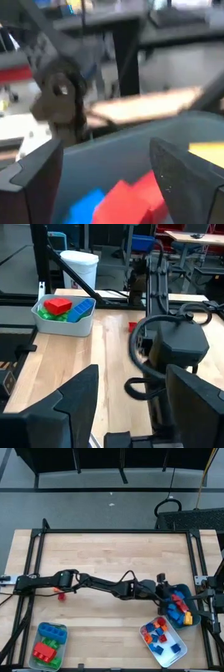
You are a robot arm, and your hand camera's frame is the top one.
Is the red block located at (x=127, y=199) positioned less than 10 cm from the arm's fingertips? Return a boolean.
True

